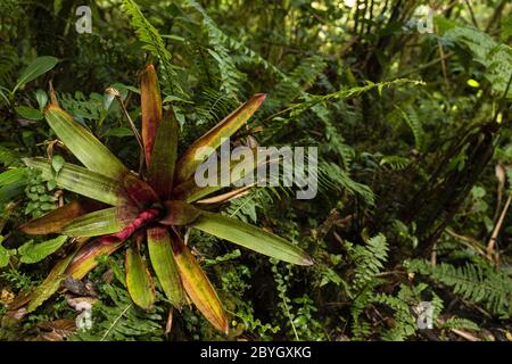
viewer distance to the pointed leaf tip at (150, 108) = 1.3 m
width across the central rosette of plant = 0.6 m
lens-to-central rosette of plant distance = 1.3 m
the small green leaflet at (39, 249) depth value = 1.2 m
